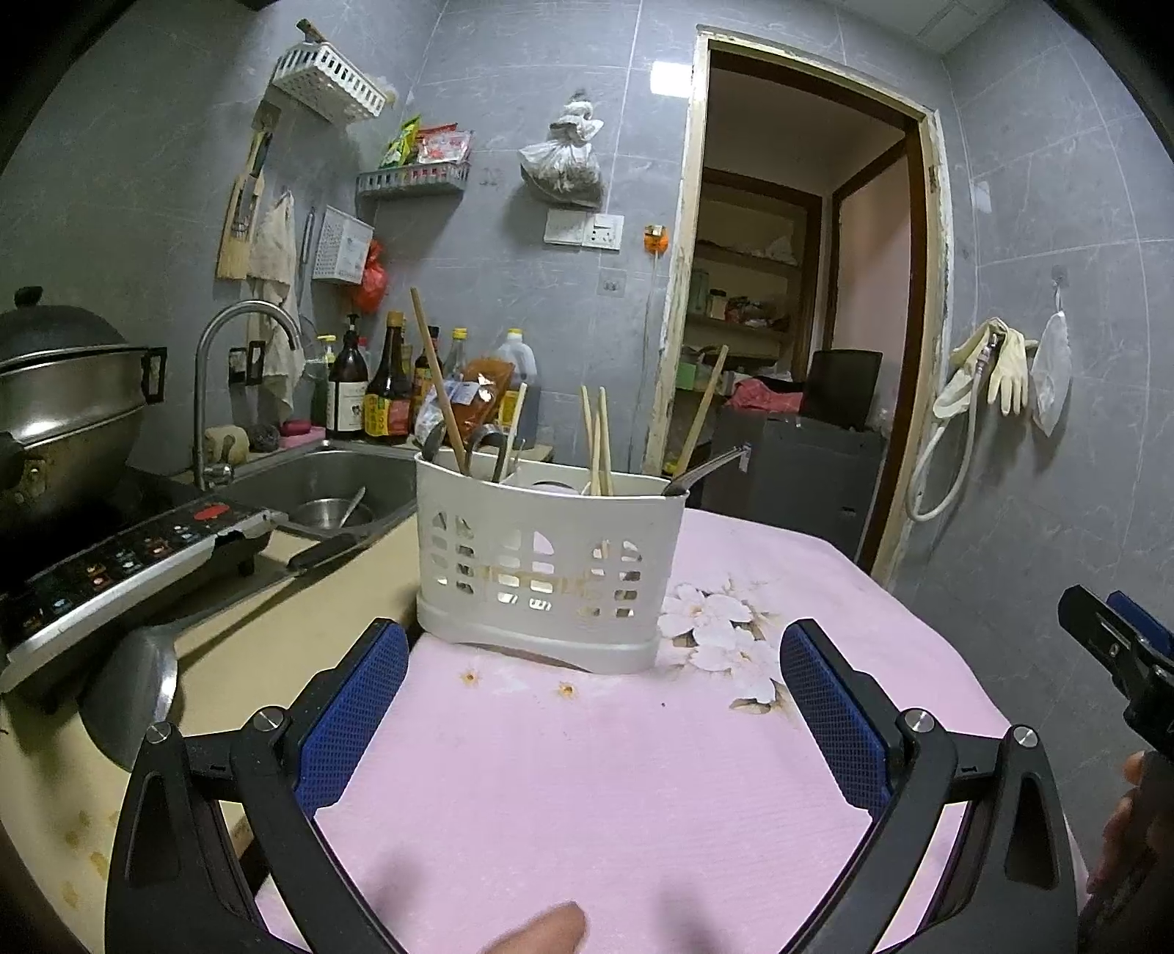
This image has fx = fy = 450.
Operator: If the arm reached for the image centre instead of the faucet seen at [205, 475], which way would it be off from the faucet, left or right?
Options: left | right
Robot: right
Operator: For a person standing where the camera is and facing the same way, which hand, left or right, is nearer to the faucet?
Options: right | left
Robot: left
